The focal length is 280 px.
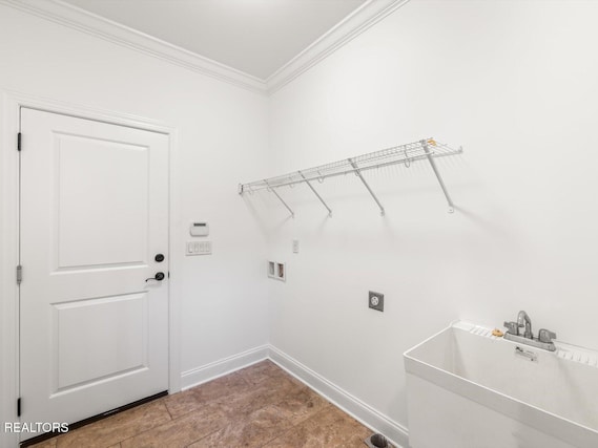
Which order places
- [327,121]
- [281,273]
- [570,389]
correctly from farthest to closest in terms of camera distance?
1. [281,273]
2. [327,121]
3. [570,389]

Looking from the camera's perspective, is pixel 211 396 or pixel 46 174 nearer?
pixel 46 174

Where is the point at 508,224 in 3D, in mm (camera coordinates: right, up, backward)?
(973, 1, -1270)

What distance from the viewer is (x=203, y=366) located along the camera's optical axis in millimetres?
2508

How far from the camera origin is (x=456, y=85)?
146cm

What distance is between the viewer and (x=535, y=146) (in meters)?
1.19

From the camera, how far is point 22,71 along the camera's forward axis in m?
1.84

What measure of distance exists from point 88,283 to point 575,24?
3.01m

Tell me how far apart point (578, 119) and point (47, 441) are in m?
3.33

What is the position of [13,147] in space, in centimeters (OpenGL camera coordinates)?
(-174, 47, -179)

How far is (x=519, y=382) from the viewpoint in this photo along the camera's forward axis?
1.15 m

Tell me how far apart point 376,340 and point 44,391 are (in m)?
2.17

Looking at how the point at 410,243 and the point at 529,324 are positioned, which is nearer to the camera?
the point at 529,324

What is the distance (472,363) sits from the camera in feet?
4.28

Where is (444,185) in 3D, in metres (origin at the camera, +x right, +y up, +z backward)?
(0.78, 0.21, -1.47)

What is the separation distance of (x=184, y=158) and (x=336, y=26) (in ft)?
5.17

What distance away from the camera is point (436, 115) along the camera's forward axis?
1543 mm

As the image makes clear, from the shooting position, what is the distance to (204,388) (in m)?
2.39

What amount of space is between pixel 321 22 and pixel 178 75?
1.25 m

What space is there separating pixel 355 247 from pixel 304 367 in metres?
1.22

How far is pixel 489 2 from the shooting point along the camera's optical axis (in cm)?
134

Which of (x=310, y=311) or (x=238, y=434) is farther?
(x=310, y=311)

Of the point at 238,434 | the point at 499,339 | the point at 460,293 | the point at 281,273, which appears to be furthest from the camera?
the point at 281,273
